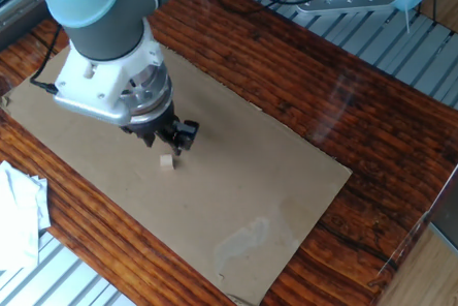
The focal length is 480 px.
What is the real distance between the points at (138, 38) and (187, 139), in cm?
20.6
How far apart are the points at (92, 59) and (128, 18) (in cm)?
6.4
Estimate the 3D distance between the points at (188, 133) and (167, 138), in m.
0.04
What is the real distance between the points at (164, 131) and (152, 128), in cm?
4.7
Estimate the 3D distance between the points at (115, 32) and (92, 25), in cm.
2.6
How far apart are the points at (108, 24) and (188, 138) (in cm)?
25.1
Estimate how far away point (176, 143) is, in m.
0.71
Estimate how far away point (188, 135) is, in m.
0.66
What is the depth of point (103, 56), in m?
0.48
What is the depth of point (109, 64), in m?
0.49
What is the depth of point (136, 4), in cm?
45.1
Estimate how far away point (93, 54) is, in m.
0.47
